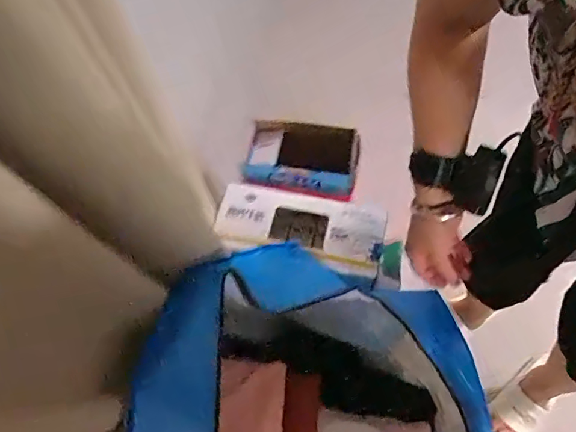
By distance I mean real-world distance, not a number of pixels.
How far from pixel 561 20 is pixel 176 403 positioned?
656mm

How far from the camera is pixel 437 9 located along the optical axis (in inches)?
16.97

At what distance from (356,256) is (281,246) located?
0.415 feet

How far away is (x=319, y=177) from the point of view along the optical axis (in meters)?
0.885

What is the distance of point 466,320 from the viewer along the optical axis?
3.234 ft

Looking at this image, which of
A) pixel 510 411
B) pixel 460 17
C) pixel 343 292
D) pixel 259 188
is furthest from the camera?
pixel 510 411

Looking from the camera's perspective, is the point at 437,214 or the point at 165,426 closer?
the point at 437,214

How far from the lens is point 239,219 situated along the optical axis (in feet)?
2.742

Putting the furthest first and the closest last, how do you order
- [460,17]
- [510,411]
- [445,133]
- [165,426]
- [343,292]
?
[510,411], [343,292], [165,426], [445,133], [460,17]

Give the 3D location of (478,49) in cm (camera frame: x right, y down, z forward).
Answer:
(18.0, -15.8, 44.7)

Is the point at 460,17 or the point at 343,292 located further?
the point at 343,292

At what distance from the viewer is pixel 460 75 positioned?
45.6 centimetres

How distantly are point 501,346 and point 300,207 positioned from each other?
1.820 feet

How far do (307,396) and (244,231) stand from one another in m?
0.319

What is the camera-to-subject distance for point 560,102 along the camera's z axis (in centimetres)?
27.1

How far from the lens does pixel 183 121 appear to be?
0.773 m

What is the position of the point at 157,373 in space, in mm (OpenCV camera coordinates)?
(-185, 224, 684)

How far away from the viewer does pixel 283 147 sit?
0.887m

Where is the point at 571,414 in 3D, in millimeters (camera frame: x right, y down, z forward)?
(556, 389, 898)

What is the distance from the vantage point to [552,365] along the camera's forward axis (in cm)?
83.5

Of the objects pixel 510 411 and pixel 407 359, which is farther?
pixel 510 411

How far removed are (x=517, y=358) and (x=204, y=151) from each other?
778 millimetres

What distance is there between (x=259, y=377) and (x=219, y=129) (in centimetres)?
43.9
